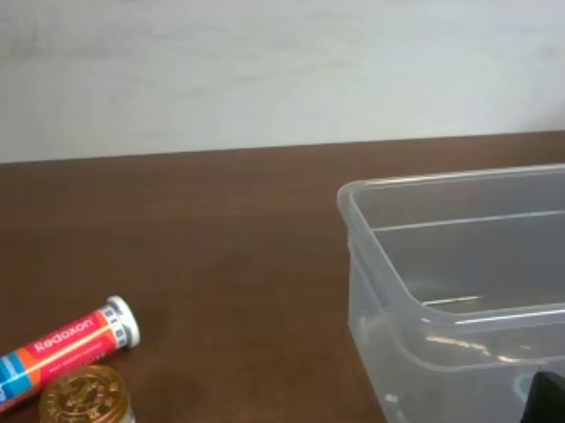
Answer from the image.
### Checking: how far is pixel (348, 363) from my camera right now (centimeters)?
33.9 cm

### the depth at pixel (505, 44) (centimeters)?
61.2 cm

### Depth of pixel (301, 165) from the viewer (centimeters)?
58.6 cm

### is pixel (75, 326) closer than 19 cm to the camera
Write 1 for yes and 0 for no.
0

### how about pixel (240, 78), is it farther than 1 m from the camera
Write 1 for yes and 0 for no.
0

